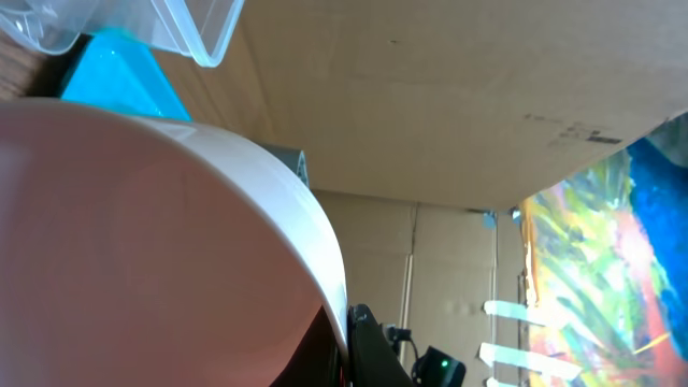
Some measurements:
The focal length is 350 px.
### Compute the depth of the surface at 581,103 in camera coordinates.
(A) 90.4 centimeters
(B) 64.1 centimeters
B

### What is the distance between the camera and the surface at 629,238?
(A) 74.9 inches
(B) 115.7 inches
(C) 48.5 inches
C

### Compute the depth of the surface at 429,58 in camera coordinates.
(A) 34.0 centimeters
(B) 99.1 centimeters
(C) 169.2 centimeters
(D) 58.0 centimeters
D

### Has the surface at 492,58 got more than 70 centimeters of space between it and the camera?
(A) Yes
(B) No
B

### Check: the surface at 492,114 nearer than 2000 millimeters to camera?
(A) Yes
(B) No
A

